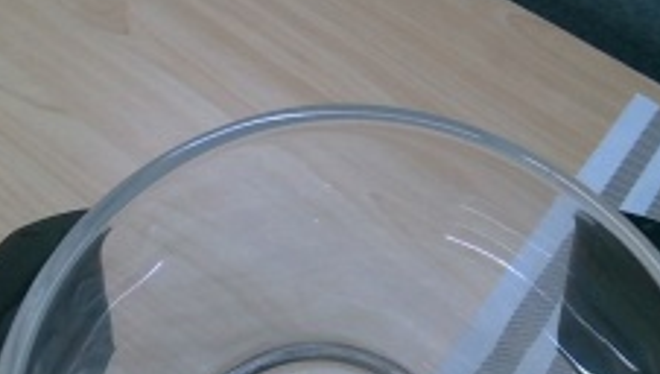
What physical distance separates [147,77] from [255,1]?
87 millimetres

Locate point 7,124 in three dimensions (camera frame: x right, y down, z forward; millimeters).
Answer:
(-166, -32, 314)

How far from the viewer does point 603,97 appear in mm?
373

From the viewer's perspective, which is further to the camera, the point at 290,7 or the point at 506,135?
the point at 290,7

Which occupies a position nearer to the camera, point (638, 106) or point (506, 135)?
point (506, 135)

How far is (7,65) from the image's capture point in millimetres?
335

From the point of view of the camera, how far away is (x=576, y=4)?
1.454 m

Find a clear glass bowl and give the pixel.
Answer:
(366, 346)

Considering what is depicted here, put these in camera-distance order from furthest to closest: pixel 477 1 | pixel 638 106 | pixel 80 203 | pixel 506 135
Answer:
pixel 477 1 → pixel 638 106 → pixel 506 135 → pixel 80 203

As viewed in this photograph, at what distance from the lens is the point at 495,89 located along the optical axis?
1.204ft

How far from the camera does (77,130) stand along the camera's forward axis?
31.7 centimetres

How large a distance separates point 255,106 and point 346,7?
0.097m

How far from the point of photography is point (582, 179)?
0.338 m

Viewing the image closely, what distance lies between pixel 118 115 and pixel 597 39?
129.7 cm

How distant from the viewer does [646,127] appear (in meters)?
0.364

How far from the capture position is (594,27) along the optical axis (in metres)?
1.420

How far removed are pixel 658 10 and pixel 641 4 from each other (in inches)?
1.56

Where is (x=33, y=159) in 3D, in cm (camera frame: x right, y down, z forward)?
(-14.7, -1.4, 30.5)
